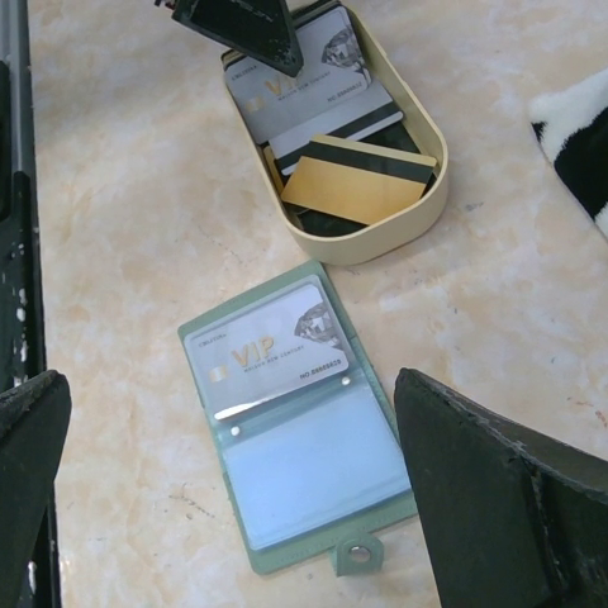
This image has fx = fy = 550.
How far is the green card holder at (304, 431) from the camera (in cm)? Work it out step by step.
Actual size ≈ 17.4 cm
Opposite edges: (257, 286), (347, 573)
Size in the image = √((347 − 257)² + (573 − 286)²) = 301 px
Distance = focal length × actual size ÷ size in the image = 550 × 17.4 ÷ 301 = 31.8 cm
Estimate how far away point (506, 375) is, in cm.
28.9
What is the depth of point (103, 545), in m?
0.335
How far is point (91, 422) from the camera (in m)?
0.369
